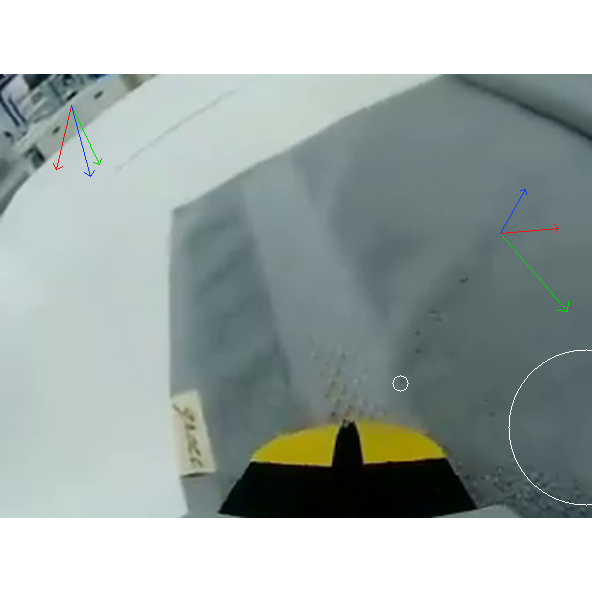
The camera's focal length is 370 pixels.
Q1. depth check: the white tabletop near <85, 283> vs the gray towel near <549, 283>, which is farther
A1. white tabletop

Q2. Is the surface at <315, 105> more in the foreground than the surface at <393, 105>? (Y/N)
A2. N.

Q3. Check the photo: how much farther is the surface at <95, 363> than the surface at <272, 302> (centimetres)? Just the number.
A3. 3.2

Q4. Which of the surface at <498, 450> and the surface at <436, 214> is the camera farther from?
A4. surface at <436, 214>

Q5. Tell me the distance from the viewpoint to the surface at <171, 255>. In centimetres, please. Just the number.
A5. 23.7

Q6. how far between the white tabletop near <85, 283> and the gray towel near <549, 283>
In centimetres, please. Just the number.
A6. 32.1

